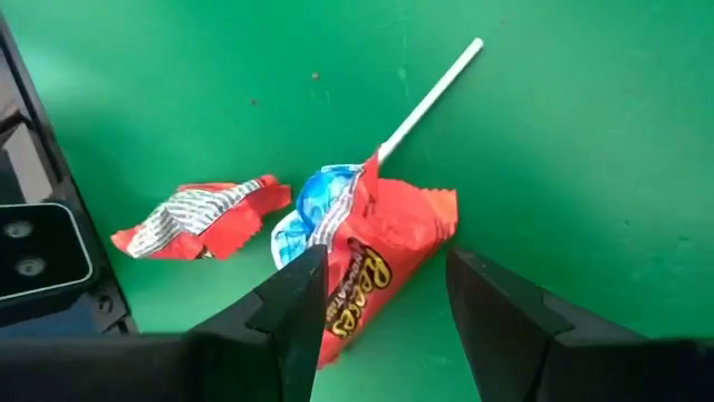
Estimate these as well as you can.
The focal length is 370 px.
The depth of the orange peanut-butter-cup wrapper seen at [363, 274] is 3.9 inches.
